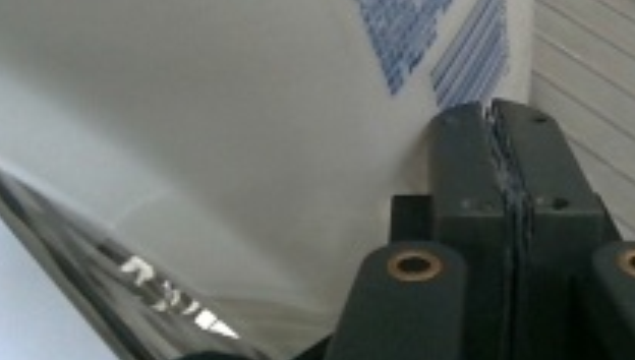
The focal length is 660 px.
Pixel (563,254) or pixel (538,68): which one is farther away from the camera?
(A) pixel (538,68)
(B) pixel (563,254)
(A) pixel (538,68)

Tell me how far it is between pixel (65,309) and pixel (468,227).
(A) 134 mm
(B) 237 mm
(A) 134 mm

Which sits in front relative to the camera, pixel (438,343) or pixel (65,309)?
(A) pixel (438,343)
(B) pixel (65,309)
(A) pixel (438,343)

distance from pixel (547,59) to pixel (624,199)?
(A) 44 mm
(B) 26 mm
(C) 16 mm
(A) 44 mm

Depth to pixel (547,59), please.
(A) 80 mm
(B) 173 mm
(B) 173 mm

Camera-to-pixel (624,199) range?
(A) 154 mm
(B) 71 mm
(A) 154 mm

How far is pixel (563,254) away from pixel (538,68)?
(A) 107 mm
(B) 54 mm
(A) 107 mm

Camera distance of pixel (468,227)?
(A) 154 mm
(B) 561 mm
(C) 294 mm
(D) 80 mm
(D) 80 mm

